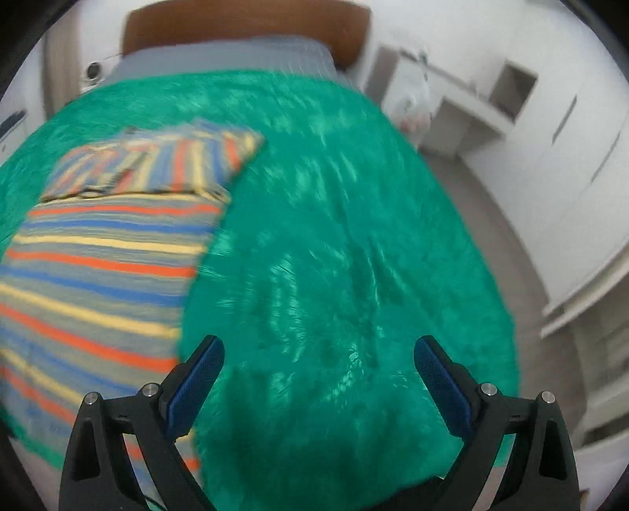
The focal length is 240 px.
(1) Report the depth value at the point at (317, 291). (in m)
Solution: 0.219 m
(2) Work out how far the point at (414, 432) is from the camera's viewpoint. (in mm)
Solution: 160 mm
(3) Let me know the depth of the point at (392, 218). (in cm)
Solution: 29.9 cm
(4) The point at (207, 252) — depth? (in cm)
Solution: 21.0 cm
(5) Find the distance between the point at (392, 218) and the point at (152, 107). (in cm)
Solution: 61.6 cm
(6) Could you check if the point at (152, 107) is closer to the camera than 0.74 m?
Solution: Yes
